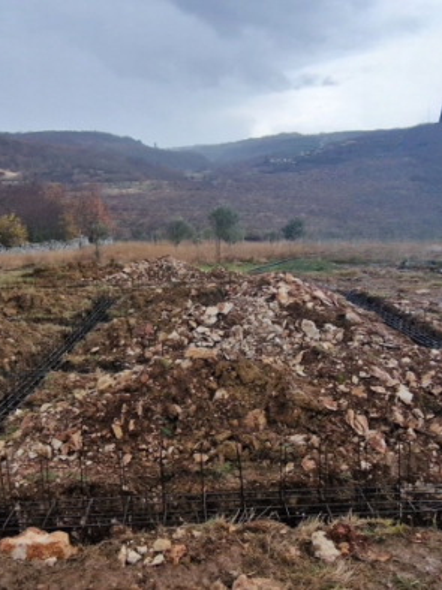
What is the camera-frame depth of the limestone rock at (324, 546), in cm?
340.0
